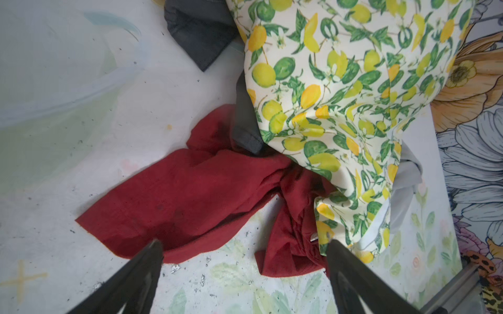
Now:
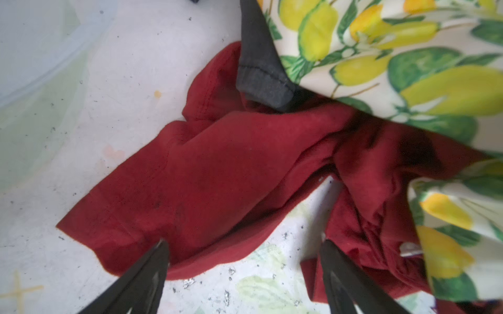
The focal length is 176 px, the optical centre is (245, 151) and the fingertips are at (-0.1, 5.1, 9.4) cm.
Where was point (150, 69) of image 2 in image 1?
[166, 109]
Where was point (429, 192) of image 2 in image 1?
[319, 202]
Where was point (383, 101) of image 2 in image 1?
[302, 160]
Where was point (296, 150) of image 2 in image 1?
[260, 177]
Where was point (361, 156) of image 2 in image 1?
[293, 183]
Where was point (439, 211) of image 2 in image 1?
[323, 212]
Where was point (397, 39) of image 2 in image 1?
[309, 132]
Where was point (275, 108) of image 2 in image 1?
[253, 153]
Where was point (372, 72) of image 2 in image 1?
[298, 147]
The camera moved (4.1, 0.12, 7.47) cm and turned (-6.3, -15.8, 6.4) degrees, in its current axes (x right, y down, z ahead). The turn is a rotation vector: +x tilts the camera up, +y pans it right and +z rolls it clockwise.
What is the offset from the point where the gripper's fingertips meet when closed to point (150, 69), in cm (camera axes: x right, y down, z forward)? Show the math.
In image 1: (166, 109)
Lens distortion: small
Corrected for the turn = (166, 109) rotated by (6.3, 15.8, -6.4) degrees = (213, 98)
Shift in x = 213 - 150 = 63 px
Pixels from centre = 213 - 245 = -32 px
Depth = (focal length · move right - pixels from centre · move ahead) / shift = (176 · 4.1 - (-32) · 7.47) / 63 = (721.6 - (-239.04)) / 63 = 960.64 / 63 = 15.2 cm
Right of the camera ≈ -8.1 cm
Down from the camera ≈ -6.6 cm
Offset = (right, down, depth) - fingertips = (-8.1, -6.6, 15.2) - (-0.1, 5.1, 9.4) = (-8.0, -11.7, 5.8) cm
Between the fingers? no
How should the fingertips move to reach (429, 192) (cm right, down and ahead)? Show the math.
In image 1: (319, 202)
Lens distortion: small
Corrected for the turn = (319, 202) rotated by (6.3, 15.8, -6.4) degrees = (388, 176)
Shift in x = 388 - 429 = -41 px
Pixels from centre = 388 - 245 = 143 px
Depth = (focal length · move right - pixels from centre · move ahead) / shift = (176 · 4.1 - 143 · 7.47) / (-41) = (721.6 - 1068.21) / (-41) = -346.61 / (-41) = 8.5 cm
Right of the camera ≈ 8.9 cm
Down from the camera ≈ 1.8 cm
Offset = (right, down, depth) - fingertips = (8.9, 1.8, 8.5) - (-0.1, 5.1, 9.4) = (9.0, -3.3, -0.9) cm
Between the fingers? no
